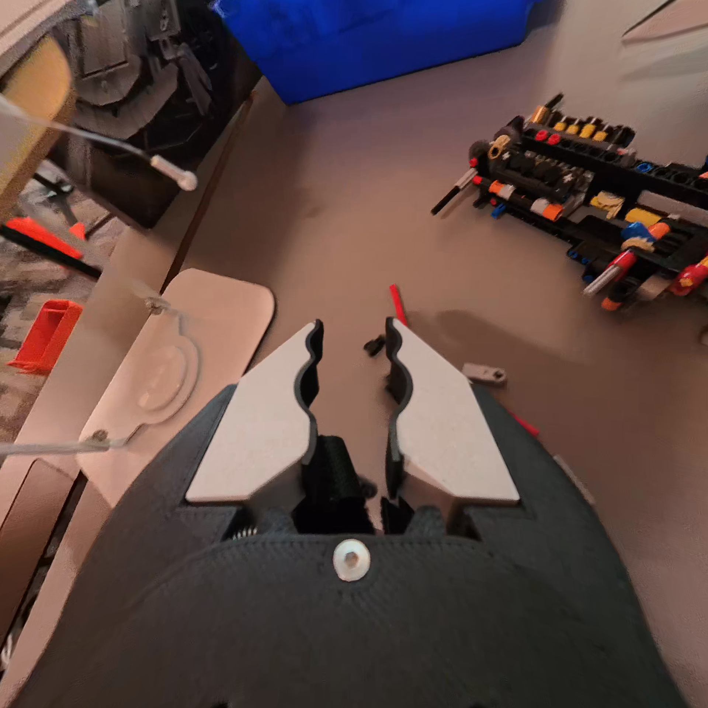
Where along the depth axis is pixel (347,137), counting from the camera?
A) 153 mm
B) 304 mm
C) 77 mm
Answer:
B)
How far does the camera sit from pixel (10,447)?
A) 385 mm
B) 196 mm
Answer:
B)
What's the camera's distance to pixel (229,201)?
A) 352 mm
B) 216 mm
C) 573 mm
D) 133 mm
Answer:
A)
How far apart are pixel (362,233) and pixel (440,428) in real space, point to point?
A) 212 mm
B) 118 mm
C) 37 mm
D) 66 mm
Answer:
A)
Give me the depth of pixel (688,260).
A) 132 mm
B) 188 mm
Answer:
A)
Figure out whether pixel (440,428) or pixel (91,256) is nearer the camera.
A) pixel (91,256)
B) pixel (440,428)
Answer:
B)
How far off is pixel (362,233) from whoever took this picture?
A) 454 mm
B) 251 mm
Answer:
B)
